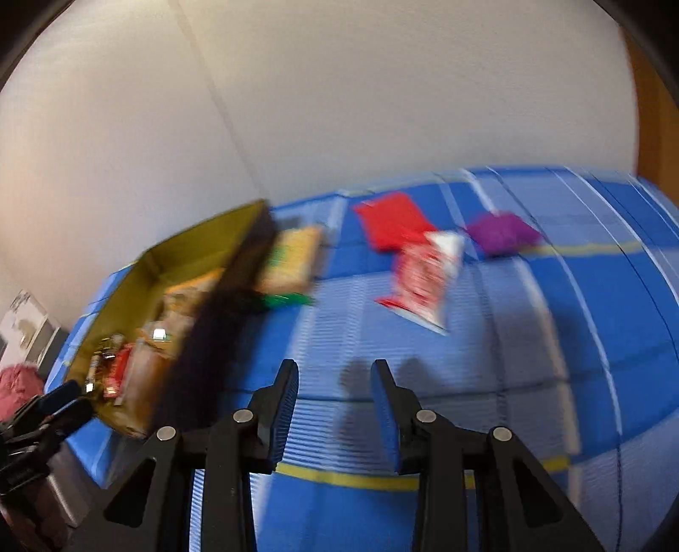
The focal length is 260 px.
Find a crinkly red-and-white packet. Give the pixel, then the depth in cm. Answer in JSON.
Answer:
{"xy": [425, 276], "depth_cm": 16.8}

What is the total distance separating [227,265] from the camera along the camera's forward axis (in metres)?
0.199

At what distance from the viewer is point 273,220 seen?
281 millimetres

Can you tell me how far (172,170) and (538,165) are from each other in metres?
0.619

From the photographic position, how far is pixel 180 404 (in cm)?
13.2

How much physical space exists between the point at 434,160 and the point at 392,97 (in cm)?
11.3

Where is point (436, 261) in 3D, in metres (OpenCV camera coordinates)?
(0.073, -0.025, 0.176)

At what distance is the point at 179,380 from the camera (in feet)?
0.449

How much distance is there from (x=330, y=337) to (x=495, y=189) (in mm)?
249

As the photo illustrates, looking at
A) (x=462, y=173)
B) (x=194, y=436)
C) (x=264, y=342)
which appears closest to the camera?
(x=194, y=436)

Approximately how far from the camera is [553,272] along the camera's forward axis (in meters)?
0.148

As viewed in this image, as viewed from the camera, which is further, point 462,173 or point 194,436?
point 462,173

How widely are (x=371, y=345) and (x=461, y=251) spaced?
0.362ft

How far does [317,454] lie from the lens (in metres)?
0.126

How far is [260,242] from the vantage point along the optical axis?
0.248m

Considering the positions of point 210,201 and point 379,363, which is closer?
point 379,363

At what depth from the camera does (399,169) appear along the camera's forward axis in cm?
35.4

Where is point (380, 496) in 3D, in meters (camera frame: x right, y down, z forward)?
(0.023, 0.099, 0.100)
